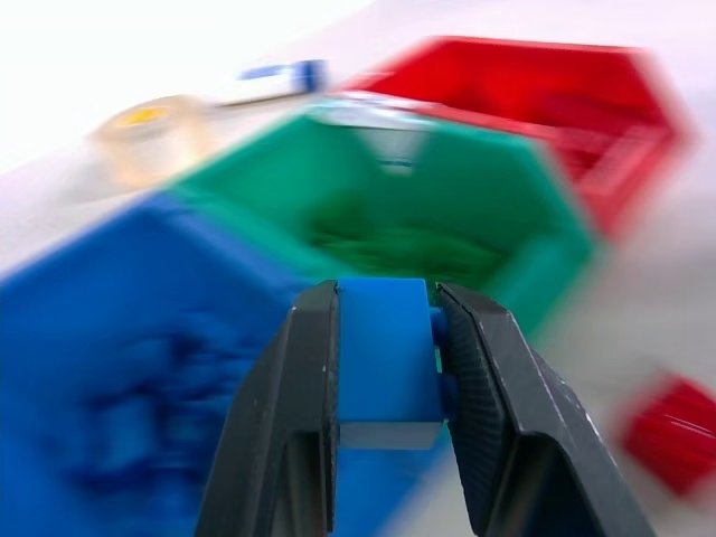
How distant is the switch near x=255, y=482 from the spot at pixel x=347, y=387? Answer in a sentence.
I can't see the switch here.
